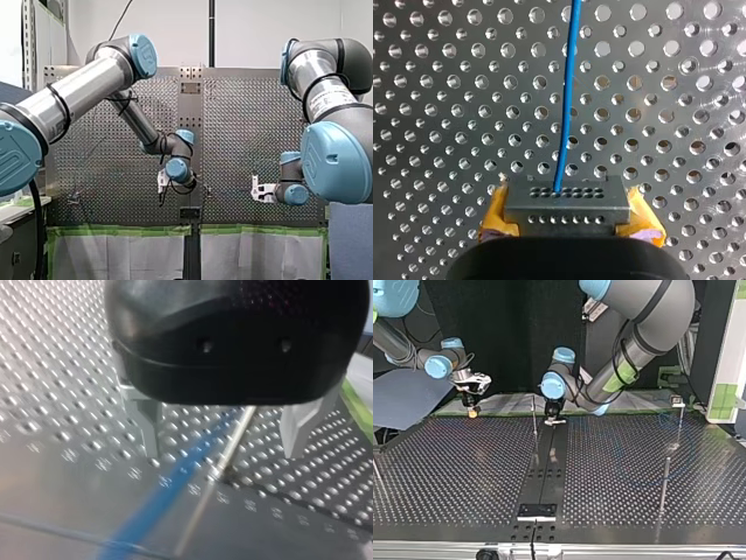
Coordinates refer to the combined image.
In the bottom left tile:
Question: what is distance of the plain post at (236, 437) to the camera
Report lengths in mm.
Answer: 236

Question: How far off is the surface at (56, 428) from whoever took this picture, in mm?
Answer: 233

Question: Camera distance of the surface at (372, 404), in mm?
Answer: 526

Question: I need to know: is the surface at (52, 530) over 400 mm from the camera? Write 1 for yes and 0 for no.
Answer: 0

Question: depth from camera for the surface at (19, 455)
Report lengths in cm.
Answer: 20.4

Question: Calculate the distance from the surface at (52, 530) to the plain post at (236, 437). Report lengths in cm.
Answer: 12.3

